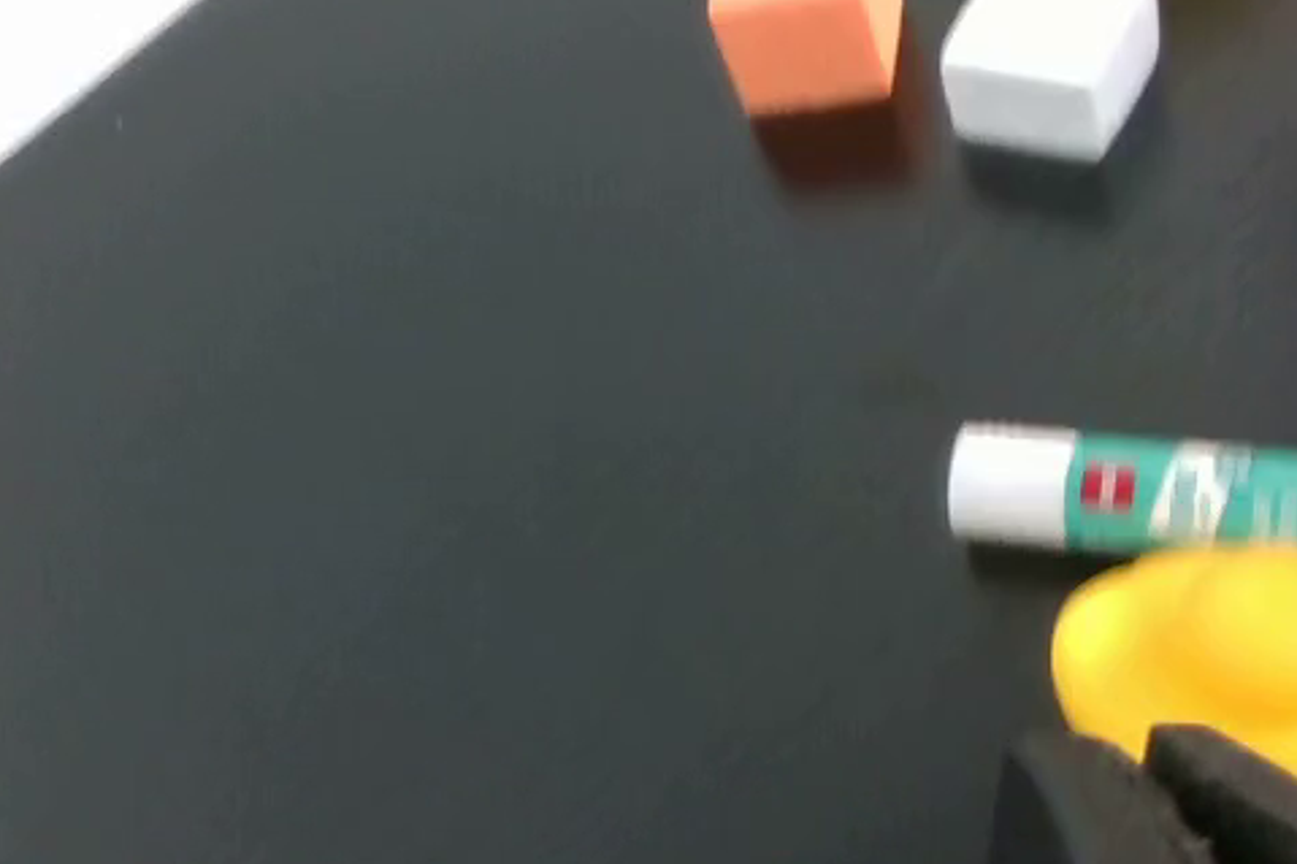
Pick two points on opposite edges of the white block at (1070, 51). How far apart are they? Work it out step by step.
True span ≈ 4.6 cm
Endpoints: (952, 31), (1155, 66)
Apparent span = √((1155 − 952)² + (66 − 31)²) = 206 px
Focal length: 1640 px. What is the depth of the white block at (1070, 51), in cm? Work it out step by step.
Depth = focal length × true span ÷ apparent span = 1640 × 4.6 ÷ 206 = 36.6 cm
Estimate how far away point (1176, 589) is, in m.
0.275
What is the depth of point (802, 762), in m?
0.314
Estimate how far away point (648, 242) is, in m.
0.408
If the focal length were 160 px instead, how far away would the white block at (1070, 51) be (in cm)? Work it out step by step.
Depth = focal length × true span ÷ apparent span = 160 × 4.6 ÷ 206 = 3.6 cm
